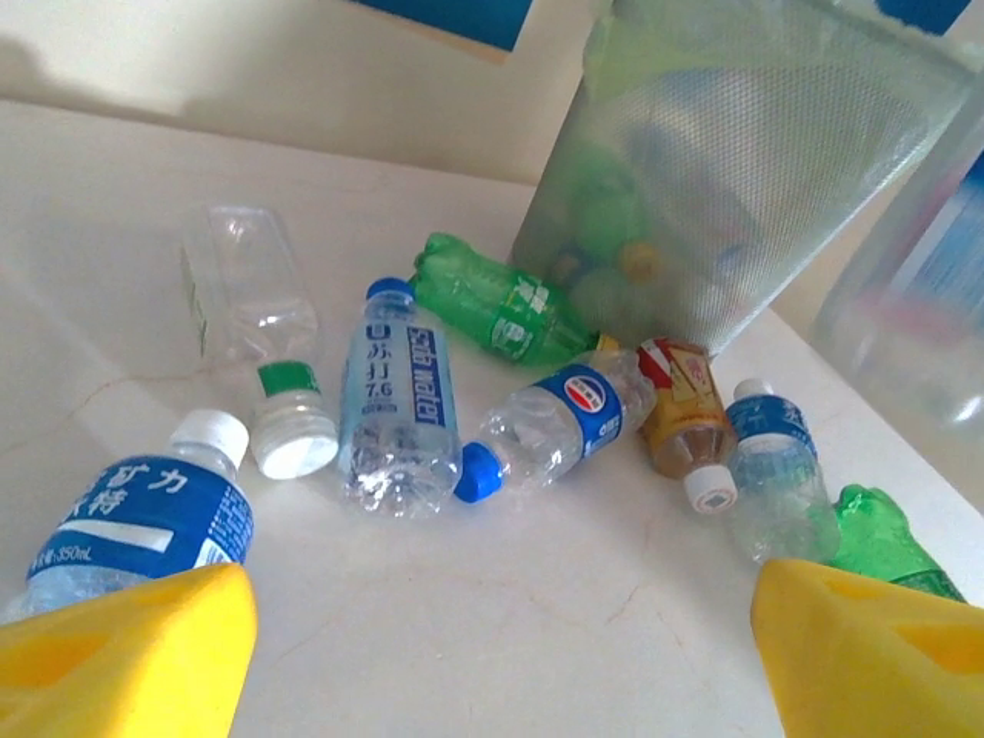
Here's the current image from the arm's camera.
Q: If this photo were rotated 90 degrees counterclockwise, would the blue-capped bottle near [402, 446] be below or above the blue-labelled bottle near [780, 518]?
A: Below
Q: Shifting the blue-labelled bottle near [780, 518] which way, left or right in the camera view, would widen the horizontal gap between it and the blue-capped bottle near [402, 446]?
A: Right
